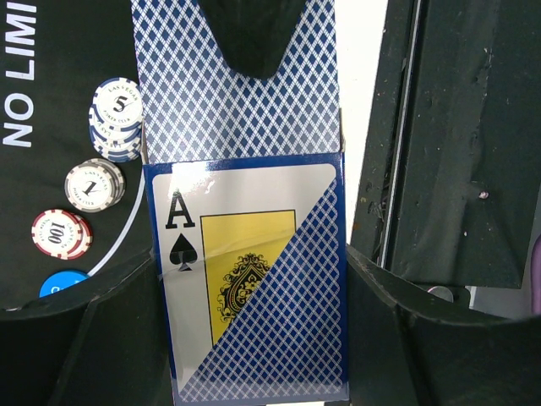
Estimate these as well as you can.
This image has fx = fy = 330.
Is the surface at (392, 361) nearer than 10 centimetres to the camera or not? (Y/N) Y
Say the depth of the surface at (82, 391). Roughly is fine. Roughly 7 centimetres
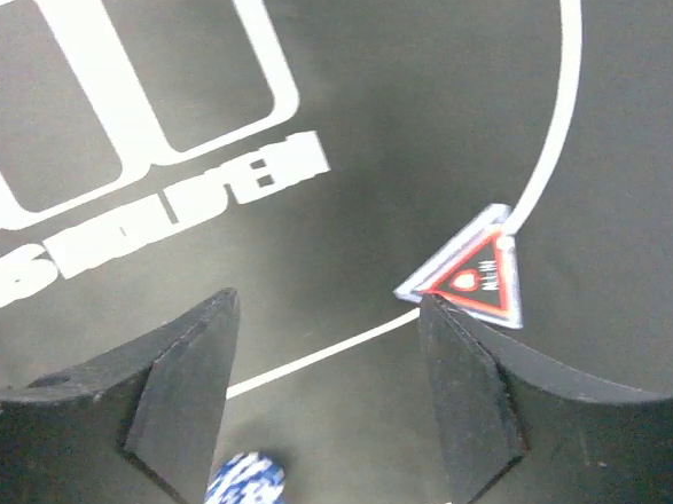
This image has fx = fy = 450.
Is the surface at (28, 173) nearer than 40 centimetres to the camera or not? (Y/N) Y
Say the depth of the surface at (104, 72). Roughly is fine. Roughly 20 centimetres
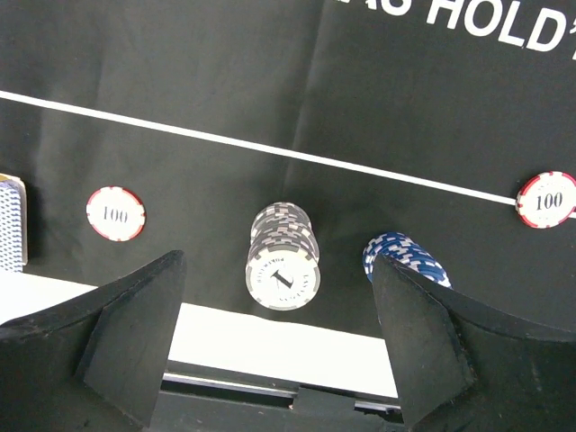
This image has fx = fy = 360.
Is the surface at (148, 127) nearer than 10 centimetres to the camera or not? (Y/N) N
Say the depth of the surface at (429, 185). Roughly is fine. Roughly 24 centimetres
